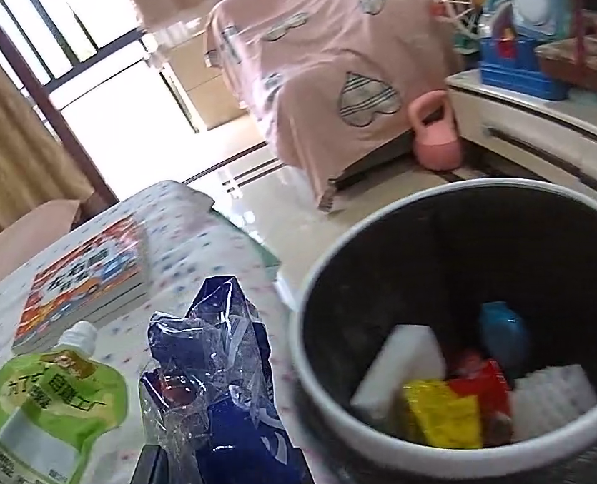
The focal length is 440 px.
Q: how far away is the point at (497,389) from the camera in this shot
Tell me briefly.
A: Somewhere near 26.4cm.
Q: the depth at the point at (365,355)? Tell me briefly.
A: 29.2cm or so.
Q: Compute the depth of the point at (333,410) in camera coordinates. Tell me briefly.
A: About 17.6cm from the camera.
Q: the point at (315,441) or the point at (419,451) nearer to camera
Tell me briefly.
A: The point at (419,451), by the look of it.
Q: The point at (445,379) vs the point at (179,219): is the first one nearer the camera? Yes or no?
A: yes
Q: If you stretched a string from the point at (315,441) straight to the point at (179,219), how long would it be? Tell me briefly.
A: About 38.1cm apart.
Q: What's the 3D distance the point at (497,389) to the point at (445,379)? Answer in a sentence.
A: I get 6.5cm.
